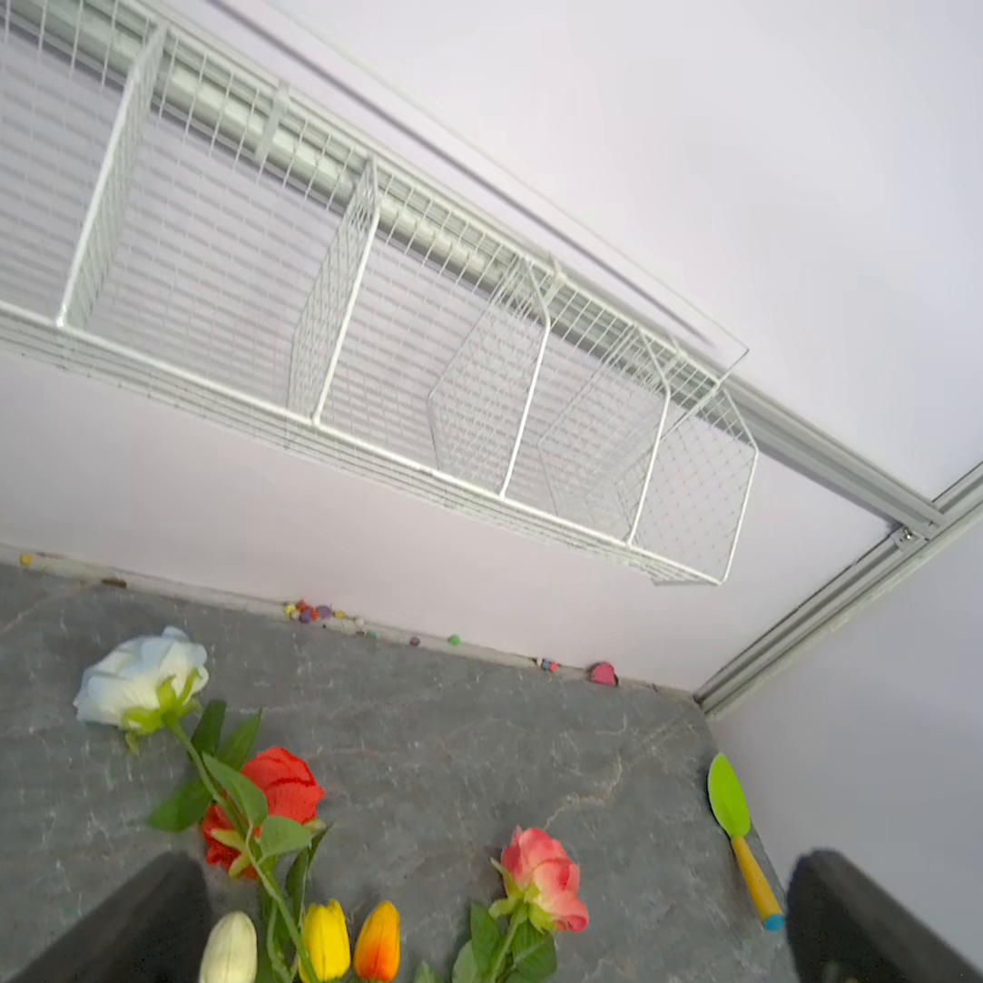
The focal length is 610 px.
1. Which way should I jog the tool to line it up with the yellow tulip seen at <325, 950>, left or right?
left
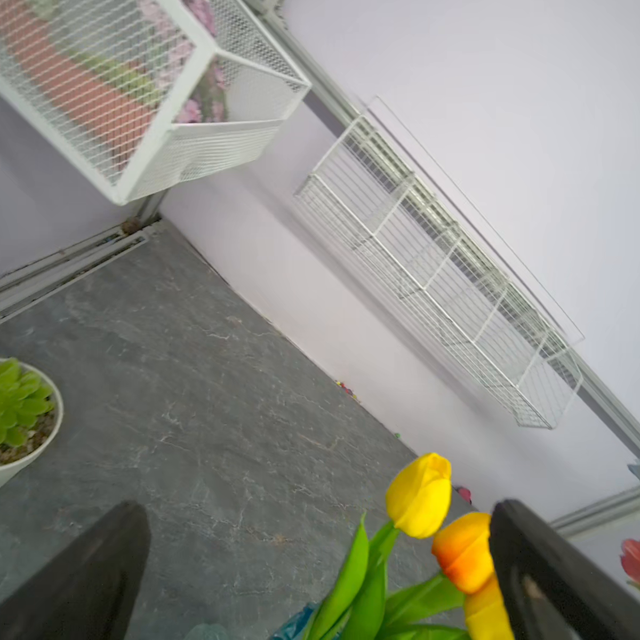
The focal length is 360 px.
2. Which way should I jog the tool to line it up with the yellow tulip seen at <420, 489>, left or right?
right
